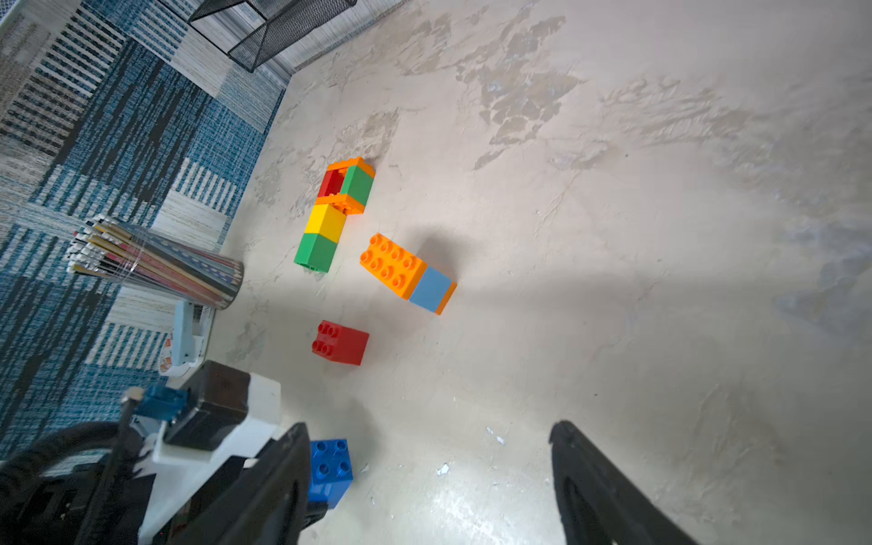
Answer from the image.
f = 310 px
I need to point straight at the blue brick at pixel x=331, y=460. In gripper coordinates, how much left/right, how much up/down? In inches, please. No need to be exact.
left 3 and down 6
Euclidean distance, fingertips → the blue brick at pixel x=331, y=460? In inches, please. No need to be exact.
7
